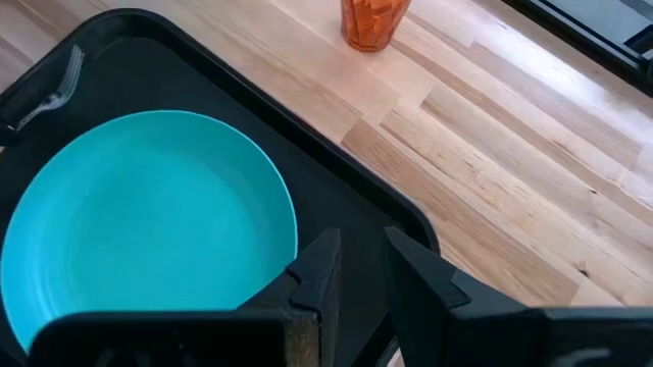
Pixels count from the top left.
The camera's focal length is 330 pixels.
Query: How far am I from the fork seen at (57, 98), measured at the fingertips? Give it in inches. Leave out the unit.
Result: 15.8
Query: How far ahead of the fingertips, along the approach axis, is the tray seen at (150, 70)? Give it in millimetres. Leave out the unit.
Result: 287
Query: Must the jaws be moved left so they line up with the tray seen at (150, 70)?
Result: Yep
